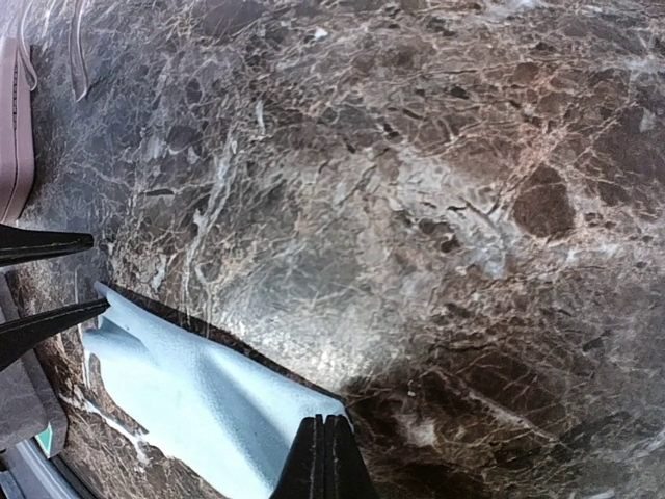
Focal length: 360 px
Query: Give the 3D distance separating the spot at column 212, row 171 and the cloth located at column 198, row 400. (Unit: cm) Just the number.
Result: 8.1
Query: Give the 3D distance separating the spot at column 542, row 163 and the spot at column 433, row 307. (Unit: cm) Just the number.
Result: 4.5
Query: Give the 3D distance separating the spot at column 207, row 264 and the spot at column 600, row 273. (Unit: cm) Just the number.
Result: 11.7
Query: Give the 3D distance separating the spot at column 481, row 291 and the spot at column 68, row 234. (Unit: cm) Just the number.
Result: 15.8
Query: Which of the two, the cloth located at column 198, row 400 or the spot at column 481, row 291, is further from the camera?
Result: cloth located at column 198, row 400
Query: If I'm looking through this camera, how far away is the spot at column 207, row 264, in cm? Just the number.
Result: 11.7
